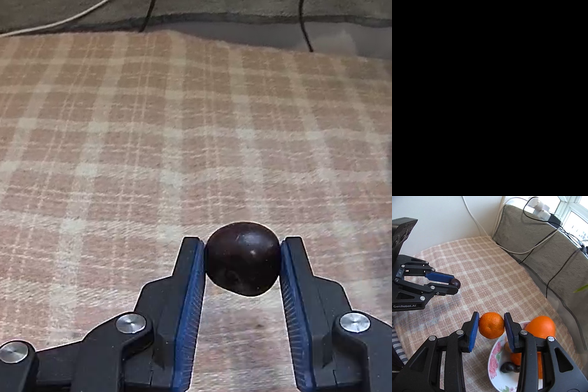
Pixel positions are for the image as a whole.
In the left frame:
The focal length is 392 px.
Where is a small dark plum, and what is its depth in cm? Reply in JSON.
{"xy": [241, 258], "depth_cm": 11.3}
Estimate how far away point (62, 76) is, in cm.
26.7
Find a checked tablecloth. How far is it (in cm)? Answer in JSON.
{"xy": [58, 170], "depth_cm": 20.4}
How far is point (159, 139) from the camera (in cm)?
23.9
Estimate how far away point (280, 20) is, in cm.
35.9
